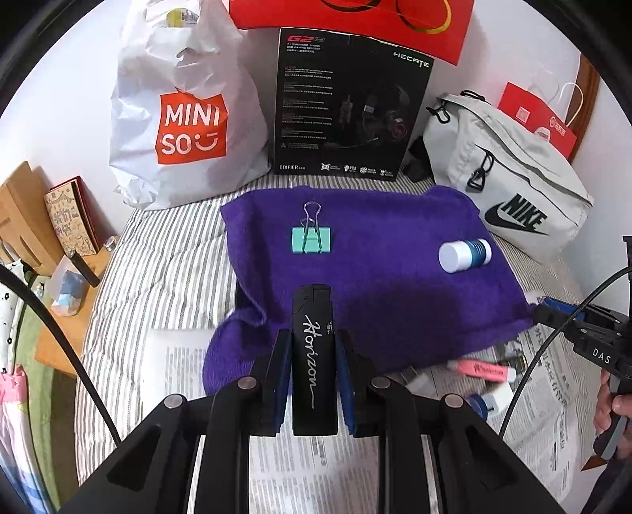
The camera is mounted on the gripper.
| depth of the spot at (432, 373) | 20.0 centimetres |
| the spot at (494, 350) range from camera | 21.5 centimetres |
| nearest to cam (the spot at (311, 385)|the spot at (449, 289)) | the spot at (311, 385) |
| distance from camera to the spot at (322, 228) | 25.9 centimetres |
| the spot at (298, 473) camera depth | 14.3 centimetres |
